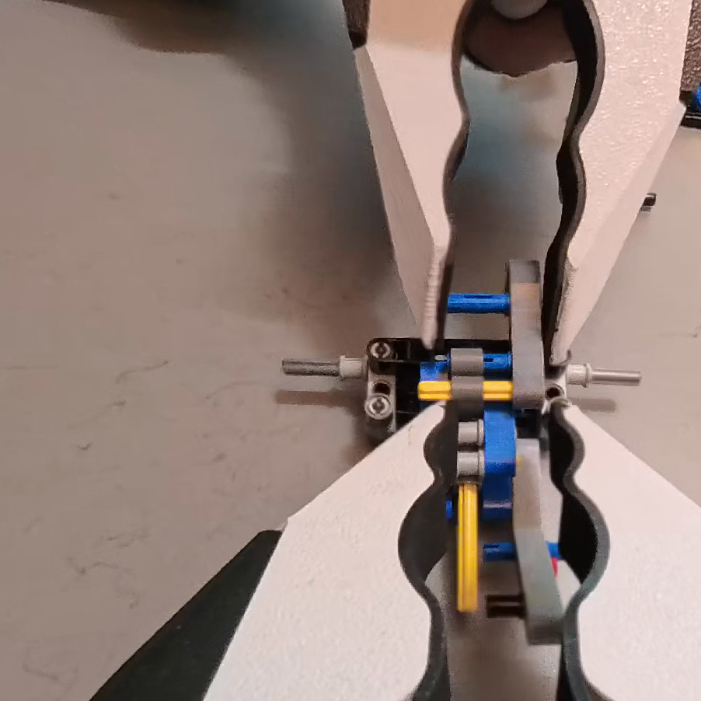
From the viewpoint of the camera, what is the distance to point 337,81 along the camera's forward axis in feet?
0.914

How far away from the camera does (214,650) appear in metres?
0.076

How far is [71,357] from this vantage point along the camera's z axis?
21.2 centimetres

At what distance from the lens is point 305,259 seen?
0.228 metres

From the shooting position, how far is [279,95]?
0.903 ft

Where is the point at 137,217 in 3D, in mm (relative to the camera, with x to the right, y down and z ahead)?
(-65, -39, 243)

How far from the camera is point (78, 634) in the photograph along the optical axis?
16.4cm

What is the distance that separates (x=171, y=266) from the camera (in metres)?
0.230

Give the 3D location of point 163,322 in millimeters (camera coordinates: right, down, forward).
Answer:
(-53, -5, 218)

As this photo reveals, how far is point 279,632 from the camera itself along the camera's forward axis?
7.6cm

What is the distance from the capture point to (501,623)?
151 mm
